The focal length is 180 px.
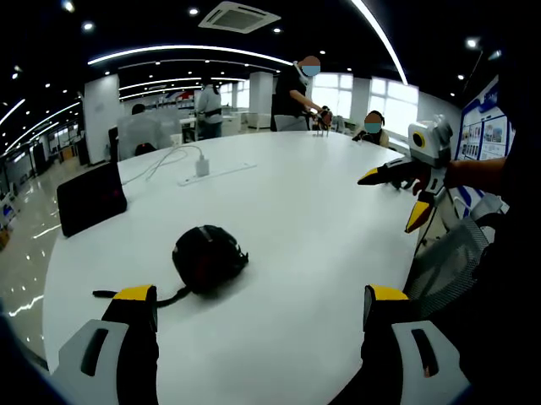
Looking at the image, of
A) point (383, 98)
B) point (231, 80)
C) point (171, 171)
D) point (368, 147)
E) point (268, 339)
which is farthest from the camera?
point (231, 80)

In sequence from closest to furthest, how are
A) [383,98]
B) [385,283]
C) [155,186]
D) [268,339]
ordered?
[268,339], [385,283], [155,186], [383,98]

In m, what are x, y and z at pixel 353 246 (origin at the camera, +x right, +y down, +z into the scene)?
(0.173, 0.082, 0.316)

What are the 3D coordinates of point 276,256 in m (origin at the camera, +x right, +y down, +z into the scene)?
(0.019, 0.087, 0.298)

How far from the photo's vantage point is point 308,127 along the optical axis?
5.641 ft

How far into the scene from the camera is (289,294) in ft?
0.772

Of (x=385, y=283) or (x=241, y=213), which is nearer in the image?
(x=385, y=283)

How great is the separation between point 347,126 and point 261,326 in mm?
4998

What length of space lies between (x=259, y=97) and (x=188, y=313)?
646.9cm

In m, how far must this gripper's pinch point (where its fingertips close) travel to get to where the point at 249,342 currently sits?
0.128

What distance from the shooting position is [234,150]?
0.872 meters

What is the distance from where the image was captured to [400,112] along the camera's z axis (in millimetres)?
3475

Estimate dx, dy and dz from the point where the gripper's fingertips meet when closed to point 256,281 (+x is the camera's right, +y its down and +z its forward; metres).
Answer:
(-0.018, 0.057, 0.139)

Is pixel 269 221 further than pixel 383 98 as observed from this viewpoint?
No

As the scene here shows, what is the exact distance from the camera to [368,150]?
120.4 cm

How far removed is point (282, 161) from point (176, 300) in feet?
2.166

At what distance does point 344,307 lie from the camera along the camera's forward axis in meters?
0.211

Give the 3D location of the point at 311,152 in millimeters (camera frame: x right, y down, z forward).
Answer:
(247, -289, 919)

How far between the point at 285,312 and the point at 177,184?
483 millimetres

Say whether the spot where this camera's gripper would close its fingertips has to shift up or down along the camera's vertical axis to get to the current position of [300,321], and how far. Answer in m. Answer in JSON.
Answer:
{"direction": "down", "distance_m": 0.096}

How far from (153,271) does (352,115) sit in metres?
6.110

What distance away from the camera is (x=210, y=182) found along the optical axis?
1.754ft

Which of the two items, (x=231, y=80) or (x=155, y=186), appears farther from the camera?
(x=231, y=80)

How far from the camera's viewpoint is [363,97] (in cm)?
414.3

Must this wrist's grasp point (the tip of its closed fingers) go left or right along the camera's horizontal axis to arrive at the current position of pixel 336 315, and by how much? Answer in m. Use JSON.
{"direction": "right", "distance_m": 0.094}

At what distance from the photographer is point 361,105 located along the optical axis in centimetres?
432.1

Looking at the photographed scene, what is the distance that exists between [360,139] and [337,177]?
1.332 metres
